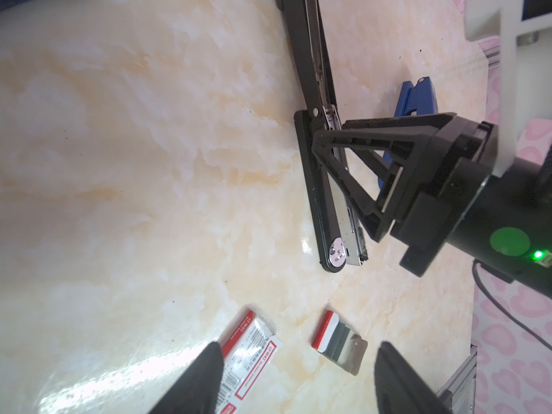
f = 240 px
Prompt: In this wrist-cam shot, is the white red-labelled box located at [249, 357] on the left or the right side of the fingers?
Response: left

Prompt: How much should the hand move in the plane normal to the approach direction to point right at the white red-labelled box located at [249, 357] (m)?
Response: 0.035 m left / 0.085 m down

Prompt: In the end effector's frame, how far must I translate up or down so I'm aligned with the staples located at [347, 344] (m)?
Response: 0.153 m down

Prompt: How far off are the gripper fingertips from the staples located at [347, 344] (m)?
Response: approximately 0.203 m

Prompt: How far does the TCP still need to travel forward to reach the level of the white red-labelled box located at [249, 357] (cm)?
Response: approximately 6.0 cm

